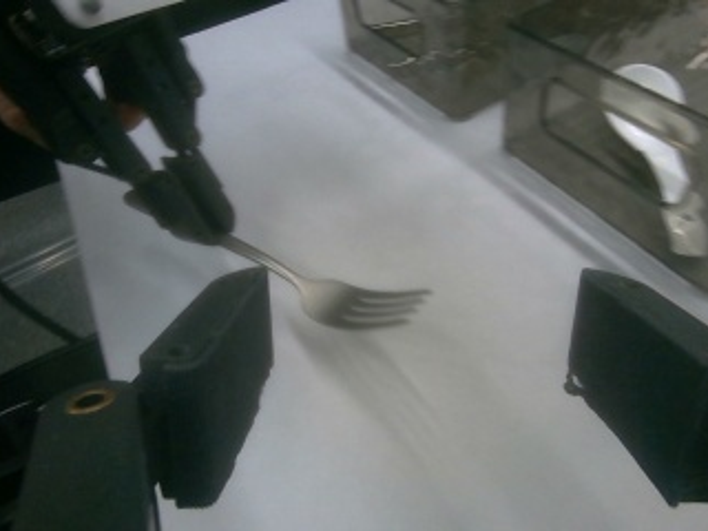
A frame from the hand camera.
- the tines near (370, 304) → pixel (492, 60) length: 18 cm
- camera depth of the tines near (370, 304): 24 cm
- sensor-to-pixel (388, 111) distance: 34 cm
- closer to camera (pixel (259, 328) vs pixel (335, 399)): pixel (259, 328)
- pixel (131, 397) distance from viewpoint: 7 cm
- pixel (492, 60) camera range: 29 cm
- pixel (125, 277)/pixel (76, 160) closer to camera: pixel (76, 160)
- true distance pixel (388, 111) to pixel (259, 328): 28 cm
